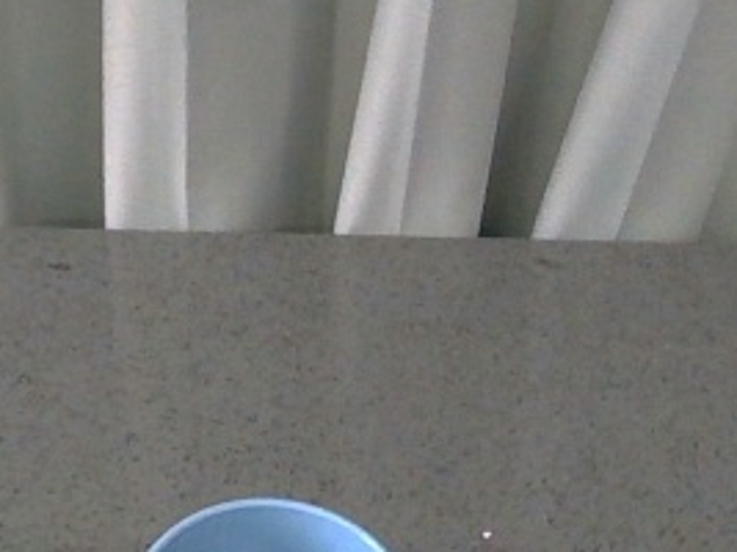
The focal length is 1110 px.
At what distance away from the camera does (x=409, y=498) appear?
1.605 ft

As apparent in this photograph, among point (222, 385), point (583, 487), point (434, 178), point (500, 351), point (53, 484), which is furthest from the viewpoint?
point (434, 178)

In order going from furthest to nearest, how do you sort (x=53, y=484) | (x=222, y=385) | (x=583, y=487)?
(x=222, y=385)
(x=583, y=487)
(x=53, y=484)

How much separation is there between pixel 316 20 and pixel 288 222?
0.436 ft

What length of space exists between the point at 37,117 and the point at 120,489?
258mm

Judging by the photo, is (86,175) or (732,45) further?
(86,175)

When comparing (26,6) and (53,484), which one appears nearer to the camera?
(53,484)

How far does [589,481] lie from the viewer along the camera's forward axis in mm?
510

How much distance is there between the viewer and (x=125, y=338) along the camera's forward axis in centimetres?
56.2

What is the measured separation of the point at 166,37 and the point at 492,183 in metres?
0.226

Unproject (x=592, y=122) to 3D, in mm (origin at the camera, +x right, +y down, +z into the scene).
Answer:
(122, -85, 625)

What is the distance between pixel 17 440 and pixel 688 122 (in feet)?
1.318

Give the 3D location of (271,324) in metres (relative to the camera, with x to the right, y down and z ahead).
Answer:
(-0.052, 0.025, 0.585)

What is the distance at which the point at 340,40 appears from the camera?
616 mm

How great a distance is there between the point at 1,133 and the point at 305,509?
0.374 metres

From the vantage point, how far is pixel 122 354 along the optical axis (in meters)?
0.551

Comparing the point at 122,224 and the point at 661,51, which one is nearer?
the point at 661,51

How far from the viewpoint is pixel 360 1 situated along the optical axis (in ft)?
1.960

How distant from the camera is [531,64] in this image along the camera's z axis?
0.634 metres

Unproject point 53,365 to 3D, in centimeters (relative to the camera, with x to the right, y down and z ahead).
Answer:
(-15.7, 4.5, 53.9)

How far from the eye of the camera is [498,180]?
685 mm

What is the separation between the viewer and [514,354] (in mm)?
582
